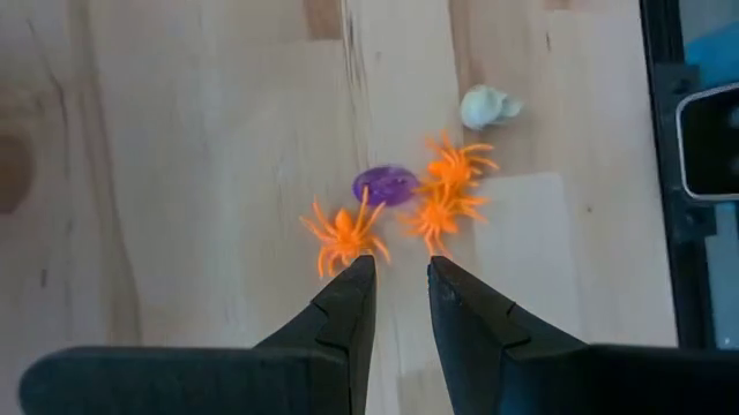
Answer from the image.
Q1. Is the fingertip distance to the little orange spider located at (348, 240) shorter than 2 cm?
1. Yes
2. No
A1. 2. No

